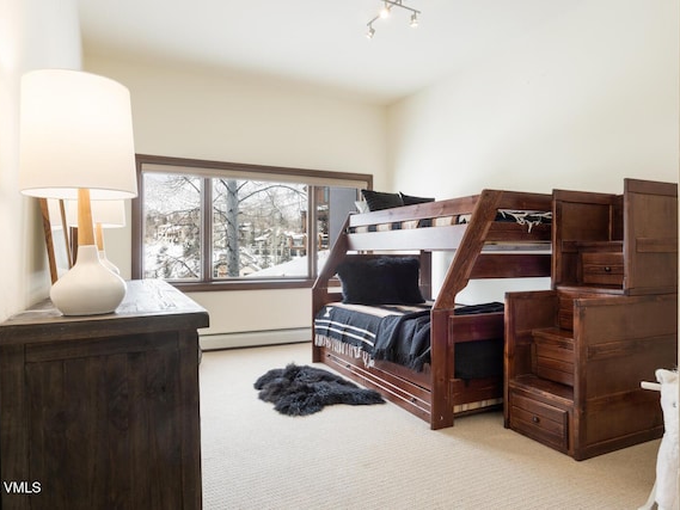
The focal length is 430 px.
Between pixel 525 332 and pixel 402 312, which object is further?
pixel 402 312

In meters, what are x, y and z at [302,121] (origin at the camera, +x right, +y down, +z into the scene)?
(-0.41, -1.49, 4.77)

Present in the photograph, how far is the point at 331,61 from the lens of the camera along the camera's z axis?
403cm

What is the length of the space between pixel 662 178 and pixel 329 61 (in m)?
2.84

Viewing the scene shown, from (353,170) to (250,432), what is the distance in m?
3.42

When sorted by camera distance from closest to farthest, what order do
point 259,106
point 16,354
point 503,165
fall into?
point 16,354, point 503,165, point 259,106

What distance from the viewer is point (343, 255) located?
3.91 m

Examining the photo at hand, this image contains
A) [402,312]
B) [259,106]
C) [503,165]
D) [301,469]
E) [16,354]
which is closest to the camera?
[16,354]

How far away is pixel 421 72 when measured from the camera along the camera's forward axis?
4293 millimetres

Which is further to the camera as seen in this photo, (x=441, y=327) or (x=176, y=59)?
(x=176, y=59)

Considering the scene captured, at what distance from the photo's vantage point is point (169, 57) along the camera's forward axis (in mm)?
3935

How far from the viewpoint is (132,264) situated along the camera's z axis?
407 centimetres

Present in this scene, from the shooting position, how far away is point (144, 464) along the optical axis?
101 cm

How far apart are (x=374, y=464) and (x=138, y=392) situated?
1373mm

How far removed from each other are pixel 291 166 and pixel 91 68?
2036 millimetres

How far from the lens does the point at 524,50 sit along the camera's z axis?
3.58 m

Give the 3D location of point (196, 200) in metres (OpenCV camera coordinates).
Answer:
(-1.50, -0.57, 4.46)

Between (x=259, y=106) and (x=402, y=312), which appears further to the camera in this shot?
(x=259, y=106)

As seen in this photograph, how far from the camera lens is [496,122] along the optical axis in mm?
3867

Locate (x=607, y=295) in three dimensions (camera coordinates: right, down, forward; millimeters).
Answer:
(1399, 212, 2246)

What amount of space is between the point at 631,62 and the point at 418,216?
1.72 metres

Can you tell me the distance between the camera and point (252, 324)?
4555 millimetres

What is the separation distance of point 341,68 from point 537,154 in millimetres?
1999
